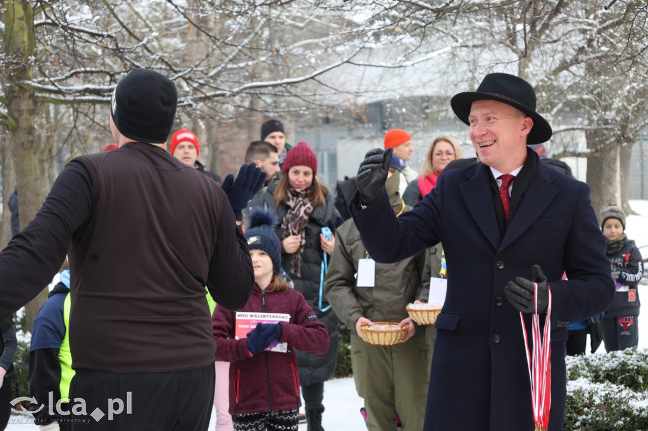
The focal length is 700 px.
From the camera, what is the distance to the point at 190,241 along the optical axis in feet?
7.87

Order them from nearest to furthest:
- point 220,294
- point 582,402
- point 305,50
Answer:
point 220,294 < point 582,402 < point 305,50

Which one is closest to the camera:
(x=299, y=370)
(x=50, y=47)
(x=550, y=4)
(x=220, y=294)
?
(x=220, y=294)

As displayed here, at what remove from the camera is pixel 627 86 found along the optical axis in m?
9.00

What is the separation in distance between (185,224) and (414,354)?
2.93 metres

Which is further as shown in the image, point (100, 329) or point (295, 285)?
point (295, 285)

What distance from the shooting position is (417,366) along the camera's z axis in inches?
193

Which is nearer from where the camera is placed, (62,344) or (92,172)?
(92,172)

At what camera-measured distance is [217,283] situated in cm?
266

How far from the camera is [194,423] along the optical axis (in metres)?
2.40

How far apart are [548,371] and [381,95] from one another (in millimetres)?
15516

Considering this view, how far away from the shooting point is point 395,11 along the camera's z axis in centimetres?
505

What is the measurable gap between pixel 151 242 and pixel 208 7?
4431 mm

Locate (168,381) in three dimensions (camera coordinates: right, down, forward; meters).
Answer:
(-0.51, 0.55, 2.29)

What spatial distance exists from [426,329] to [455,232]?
1979mm

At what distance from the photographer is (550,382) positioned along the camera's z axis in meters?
2.75

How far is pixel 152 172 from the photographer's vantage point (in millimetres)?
2367

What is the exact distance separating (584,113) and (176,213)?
44.1 ft

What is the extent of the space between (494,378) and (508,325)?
22 cm

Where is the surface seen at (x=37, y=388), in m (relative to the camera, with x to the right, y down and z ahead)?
(-1.76, 1.07, 4.27)

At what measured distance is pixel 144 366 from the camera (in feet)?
7.37

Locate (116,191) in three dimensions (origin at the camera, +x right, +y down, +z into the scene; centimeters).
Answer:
(-68, -8, 226)

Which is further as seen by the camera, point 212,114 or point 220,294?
point 212,114
